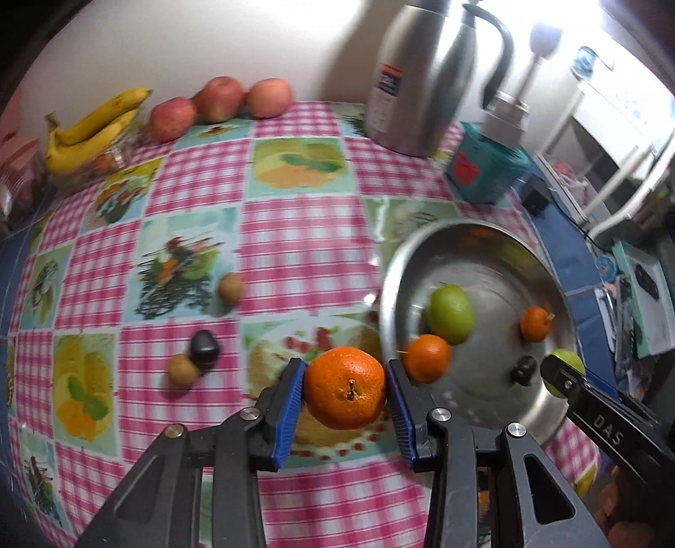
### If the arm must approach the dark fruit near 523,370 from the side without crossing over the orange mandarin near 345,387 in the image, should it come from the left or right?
right

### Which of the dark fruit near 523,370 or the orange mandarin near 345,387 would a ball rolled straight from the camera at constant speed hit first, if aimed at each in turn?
the orange mandarin

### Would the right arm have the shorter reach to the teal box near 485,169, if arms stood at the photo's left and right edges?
yes

